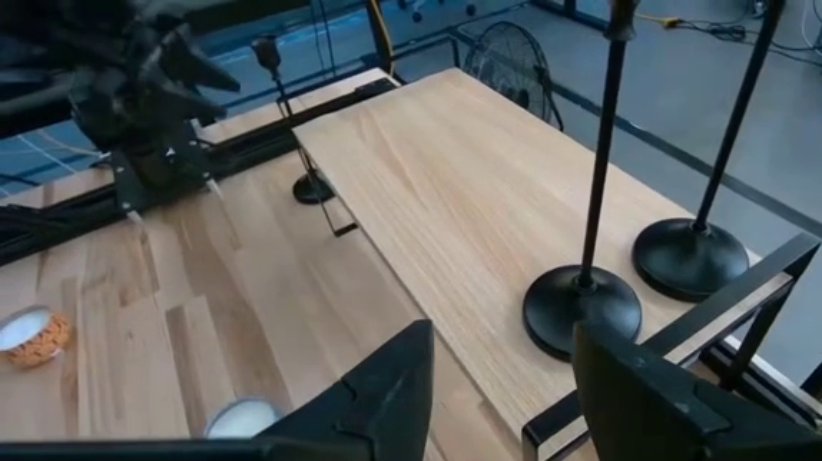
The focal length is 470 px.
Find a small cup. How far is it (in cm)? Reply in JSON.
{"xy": [33, 328], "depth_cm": 47.5}
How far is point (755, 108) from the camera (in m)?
2.209
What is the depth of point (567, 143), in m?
0.409
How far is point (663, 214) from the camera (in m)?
0.338
